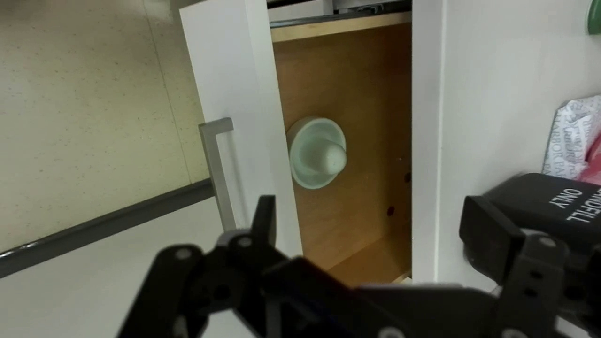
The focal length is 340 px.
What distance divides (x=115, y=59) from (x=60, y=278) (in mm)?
594

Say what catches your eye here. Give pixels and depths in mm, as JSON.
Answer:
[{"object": "pale bowl", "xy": [303, 155], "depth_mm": 483}, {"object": "white cabinet", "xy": [484, 93], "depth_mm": 440}, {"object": "top drawer", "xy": [263, 140], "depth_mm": 327}]

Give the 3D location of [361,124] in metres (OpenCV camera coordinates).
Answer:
(0.094, -0.074, 0.555)

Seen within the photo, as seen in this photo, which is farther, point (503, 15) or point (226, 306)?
point (503, 15)

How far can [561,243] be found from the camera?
0.116 meters

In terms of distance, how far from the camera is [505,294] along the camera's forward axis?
3.30 inches

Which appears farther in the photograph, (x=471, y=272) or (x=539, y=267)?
(x=471, y=272)

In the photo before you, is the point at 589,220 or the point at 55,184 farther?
the point at 55,184

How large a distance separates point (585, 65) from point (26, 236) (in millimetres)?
1313

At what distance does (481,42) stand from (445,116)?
0.098 meters

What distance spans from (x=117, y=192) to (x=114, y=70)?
0.348 meters

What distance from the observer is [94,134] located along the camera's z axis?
0.929 meters

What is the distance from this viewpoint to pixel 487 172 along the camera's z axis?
0.495m

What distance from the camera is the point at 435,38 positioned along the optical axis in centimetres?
37.2

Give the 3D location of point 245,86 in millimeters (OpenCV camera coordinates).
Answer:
(-55, -80, 326)

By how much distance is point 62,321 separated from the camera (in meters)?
0.774

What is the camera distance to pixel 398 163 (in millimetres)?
630

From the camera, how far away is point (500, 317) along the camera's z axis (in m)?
0.074
